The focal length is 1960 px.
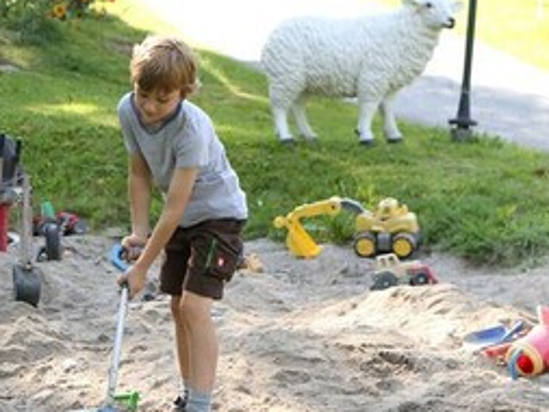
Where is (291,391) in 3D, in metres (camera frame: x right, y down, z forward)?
(0.08, 0.87, 9.24)

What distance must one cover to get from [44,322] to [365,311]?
190 centimetres

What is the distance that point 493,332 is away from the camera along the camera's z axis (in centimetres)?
1036

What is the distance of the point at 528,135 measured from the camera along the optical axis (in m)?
18.6

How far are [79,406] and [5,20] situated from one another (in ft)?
46.9

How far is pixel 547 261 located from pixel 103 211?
3230 mm

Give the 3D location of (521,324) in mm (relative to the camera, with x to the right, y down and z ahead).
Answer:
(1293, 618, 10433)

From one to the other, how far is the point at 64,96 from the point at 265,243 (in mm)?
4607

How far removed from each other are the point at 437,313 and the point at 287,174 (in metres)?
3.87

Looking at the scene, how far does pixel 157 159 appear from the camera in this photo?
8117 millimetres

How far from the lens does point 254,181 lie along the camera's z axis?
14563 millimetres

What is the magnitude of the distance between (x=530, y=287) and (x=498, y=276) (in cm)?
40

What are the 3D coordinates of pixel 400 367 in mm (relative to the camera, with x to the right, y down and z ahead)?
(618, 796, 9776)

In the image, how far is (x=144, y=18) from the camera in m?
26.7

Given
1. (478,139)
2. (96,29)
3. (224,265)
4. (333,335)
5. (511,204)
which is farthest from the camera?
(96,29)

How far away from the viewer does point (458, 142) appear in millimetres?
16481

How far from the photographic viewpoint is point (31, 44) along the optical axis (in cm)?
2186

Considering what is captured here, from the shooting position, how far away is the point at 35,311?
1086 cm

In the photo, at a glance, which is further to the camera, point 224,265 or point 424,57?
point 424,57

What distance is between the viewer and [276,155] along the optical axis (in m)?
15.0

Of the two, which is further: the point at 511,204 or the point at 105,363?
the point at 511,204

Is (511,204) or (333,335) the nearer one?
(333,335)

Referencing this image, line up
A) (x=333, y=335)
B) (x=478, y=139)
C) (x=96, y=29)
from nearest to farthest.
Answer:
1. (x=333, y=335)
2. (x=478, y=139)
3. (x=96, y=29)
